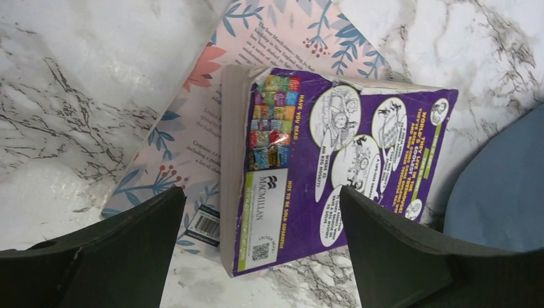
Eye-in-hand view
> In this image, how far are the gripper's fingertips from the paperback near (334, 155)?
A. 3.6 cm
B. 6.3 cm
B
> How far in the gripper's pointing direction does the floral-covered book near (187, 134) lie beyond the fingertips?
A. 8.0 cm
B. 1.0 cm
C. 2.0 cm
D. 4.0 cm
D
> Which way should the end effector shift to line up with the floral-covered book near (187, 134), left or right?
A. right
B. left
B
